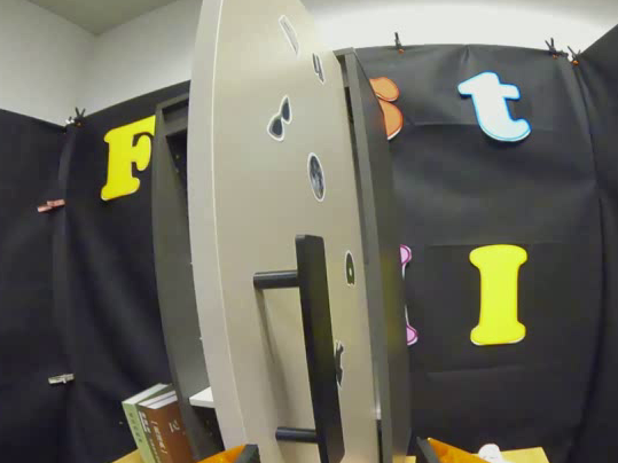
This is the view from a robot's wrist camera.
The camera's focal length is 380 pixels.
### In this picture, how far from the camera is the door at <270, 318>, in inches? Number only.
6.9

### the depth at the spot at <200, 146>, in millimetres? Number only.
149

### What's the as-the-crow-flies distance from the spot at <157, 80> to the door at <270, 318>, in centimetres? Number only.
129.9

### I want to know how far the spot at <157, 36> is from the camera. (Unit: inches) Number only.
47.0

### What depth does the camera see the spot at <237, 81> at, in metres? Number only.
0.177

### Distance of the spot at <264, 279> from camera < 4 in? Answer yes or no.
no

